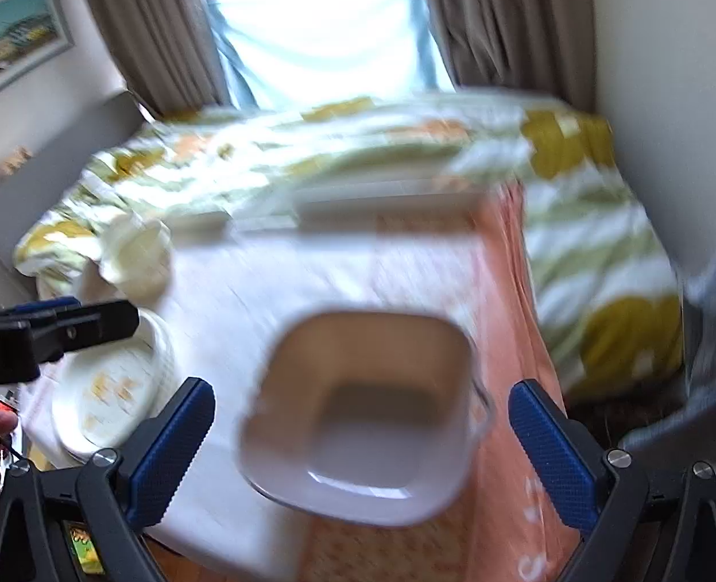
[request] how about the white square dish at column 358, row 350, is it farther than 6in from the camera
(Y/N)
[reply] Y.
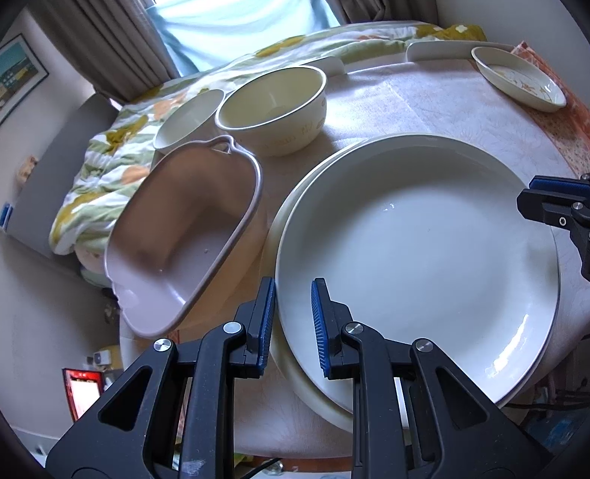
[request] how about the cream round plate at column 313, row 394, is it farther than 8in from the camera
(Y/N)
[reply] N.
